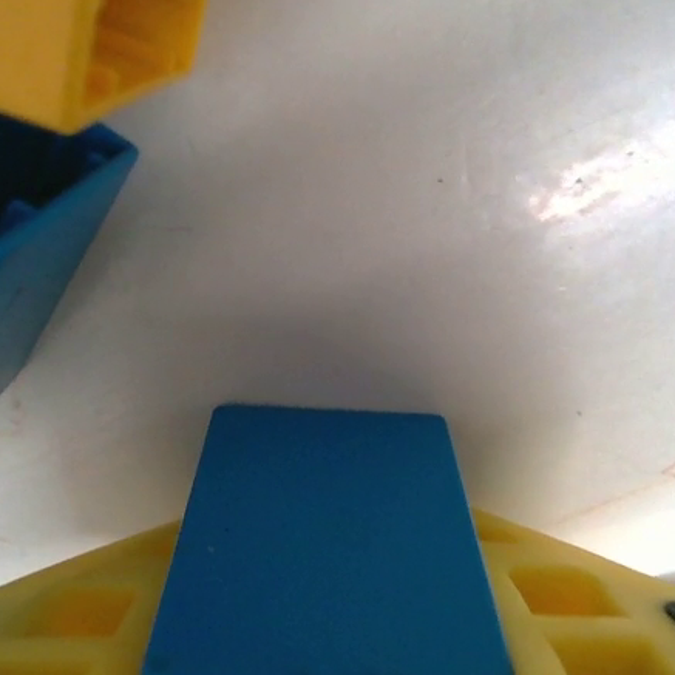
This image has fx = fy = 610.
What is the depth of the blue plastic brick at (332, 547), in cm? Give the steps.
Real span: about 3.0 cm
Endpoints: (176, 547), (478, 547)
Span in pixels = 478 - 176 = 302 px
Depth = focal length * real span / span in pixels = 610 * 3.0 / 302 = 6.1 cm
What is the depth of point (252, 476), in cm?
6.9
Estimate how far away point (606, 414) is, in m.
0.080
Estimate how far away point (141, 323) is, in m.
0.078
